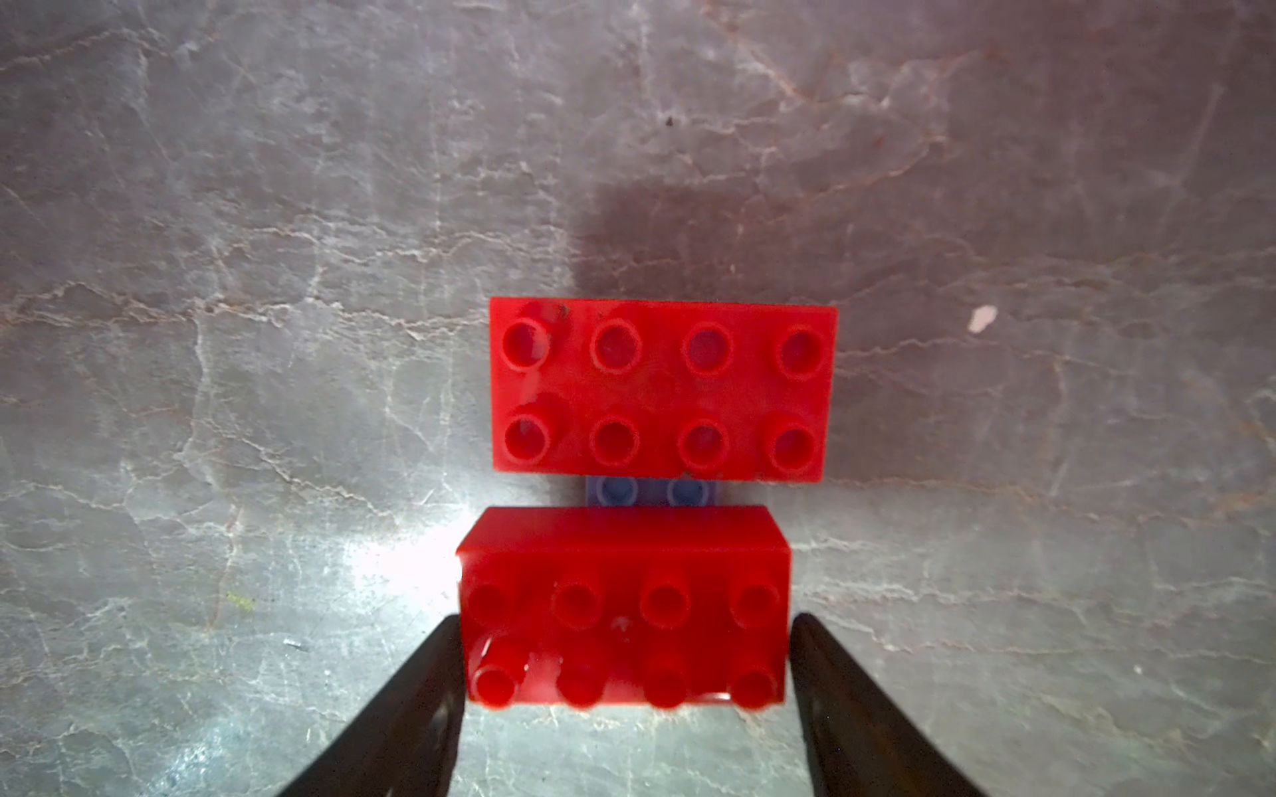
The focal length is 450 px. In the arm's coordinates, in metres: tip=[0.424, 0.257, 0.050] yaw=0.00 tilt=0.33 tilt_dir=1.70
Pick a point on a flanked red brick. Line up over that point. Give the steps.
Flanked red brick: at (623, 552)
Going straight down, the gripper lands at: (633, 644)
Gap right in the image ≈ -0.002 m
Gap up in the image ≈ 0.022 m
Image right, in the arm's axes = (cos(yaw), sin(yaw)) = (cos(0.00), sin(0.00)) = (1.000, 0.000)
Image up, in the arm's axes = (-sin(yaw), cos(yaw)) = (0.000, 1.000)
Move = gap right × image right + gap up × image up = -0.002 × (1.000, 0.000) + 0.022 × (0.000, 1.000) = (-0.002, 0.022) m
Goal = tip + move = (0.424, 0.257) + (-0.002, 0.022) = (0.422, 0.279) m
Distance to move = √((-0.002)² + 0.022²) = 0.022 m
Already lined up (within 0.02 m)? 0.022 ≥ 0.02, so no
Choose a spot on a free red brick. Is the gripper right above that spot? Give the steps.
Free red brick: at (662, 390)
Going straight down, the gripper lands at: (633, 644)
Gap right in the image ≈ 0.005 m
Gap up in the image ≈ 0.052 m
Image right, in the arm's axes = (cos(yaw), sin(yaw)) = (cos(0.00), sin(0.00)) = (1.000, 0.000)
Image up, in the arm's axes = (-sin(yaw), cos(yaw)) = (0.000, 1.000)
Move = gap right × image right + gap up × image up = 0.005 × (1.000, 0.000) + 0.052 × (0.000, 1.000) = (0.005, 0.052) m
Goal = tip + move = (0.424, 0.257) + (0.005, 0.052) = (0.429, 0.309) m
Distance to move = √(0.005² + 0.052²) = 0.052 m
Lined up (within 0.02 m)? 0.052 ≥ 0.02, so no
